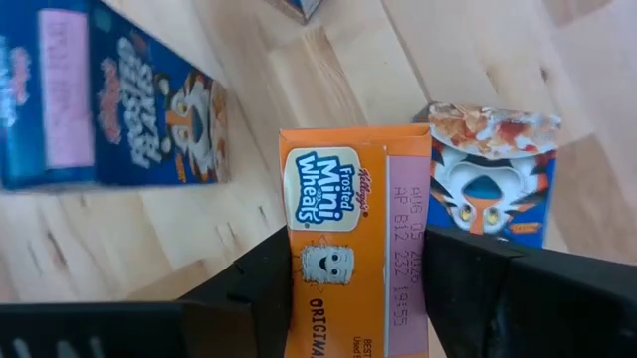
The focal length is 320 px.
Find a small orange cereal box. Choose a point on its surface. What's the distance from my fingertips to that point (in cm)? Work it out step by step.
Where the fingertips would meet: pixel (351, 238), depth ≈ 11.0 cm
Small orange cereal box: pixel (354, 239), depth ≈ 8.4 cm
Ahead = object depth − fingertip depth = 8.4 − 11.0 = -2.6 cm
Right of the fingertips ≈ -0.1 cm
Down from the fingertips ≈ -0.4 cm
Distance = √(ahead² + right² + down²) = √((-2.6)² + (-0.1)² + (-0.4)²) = 2.6 cm
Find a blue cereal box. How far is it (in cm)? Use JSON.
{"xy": [489, 179], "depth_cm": 17.6}
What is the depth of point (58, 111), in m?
0.110
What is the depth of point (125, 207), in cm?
24.2
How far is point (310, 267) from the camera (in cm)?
8.5
